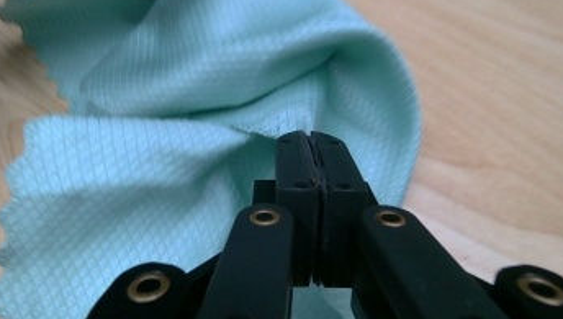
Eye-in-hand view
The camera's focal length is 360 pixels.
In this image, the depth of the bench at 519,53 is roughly 176 mm.
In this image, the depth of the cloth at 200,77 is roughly 129 mm.
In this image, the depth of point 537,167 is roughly 144 mm.
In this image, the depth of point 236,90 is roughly 122 mm.
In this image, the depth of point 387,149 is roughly 121 mm.
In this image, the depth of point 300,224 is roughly 77 mm.
